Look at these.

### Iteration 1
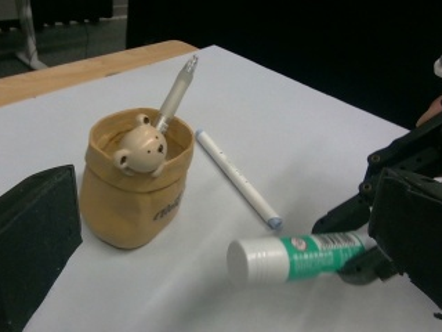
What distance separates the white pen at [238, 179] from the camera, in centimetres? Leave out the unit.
30
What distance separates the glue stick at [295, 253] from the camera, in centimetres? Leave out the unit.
17
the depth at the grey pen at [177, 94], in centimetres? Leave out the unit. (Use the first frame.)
23
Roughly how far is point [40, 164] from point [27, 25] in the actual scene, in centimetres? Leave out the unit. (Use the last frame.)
160

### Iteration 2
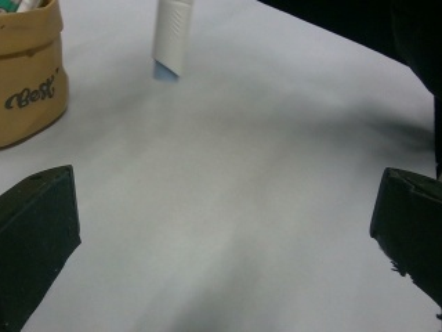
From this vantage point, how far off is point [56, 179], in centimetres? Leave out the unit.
7
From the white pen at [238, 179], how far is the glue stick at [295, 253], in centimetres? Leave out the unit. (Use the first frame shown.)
14
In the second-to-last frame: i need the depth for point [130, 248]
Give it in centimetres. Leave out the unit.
22
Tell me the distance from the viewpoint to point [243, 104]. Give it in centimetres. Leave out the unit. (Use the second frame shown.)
28
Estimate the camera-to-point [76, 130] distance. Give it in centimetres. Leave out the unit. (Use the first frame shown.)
31
